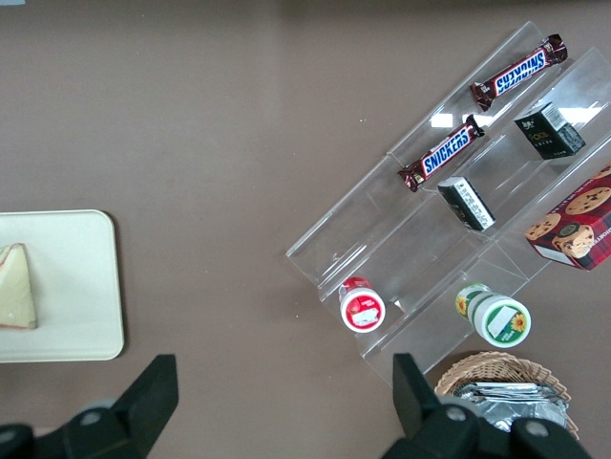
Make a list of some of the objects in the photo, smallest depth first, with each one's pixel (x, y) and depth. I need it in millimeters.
1. white red-label bottle: [363, 310]; 429 mm
2. small black box: [461, 196]; 449 mm
3. chocolate candy bar: [418, 171]; 527 mm
4. clear plastic organizer: [411, 249]; 614 mm
5. brown wicker basket: [483, 366]; 624 mm

